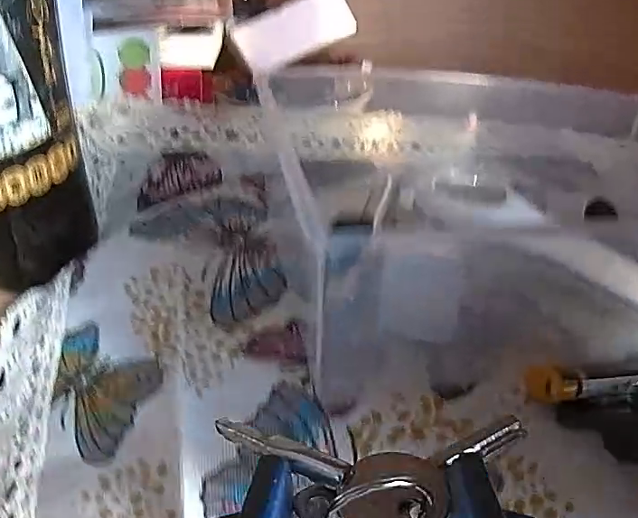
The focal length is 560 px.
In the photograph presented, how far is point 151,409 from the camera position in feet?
0.608

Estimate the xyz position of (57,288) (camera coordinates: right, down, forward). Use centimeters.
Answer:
(-12.1, 1.0, 23.7)

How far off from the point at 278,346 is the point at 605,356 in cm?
13.9

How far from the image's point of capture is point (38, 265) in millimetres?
246

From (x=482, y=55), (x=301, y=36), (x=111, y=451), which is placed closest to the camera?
(x=111, y=451)

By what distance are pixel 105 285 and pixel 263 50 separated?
171mm

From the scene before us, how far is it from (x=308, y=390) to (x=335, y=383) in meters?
0.014

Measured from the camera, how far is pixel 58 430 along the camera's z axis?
176mm

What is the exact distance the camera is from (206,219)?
27.4 centimetres

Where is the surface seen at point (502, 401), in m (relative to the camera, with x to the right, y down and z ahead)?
(0.069, 0.053, 0.195)

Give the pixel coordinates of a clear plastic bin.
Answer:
(554, 218)

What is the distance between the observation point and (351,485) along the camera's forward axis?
112 millimetres

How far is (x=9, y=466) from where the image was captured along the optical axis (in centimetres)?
16.1

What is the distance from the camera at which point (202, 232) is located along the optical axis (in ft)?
0.872

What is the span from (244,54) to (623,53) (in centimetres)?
34.8

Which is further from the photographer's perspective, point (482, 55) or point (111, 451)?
point (482, 55)

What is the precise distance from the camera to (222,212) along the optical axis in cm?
28.2

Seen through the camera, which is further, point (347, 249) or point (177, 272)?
point (177, 272)
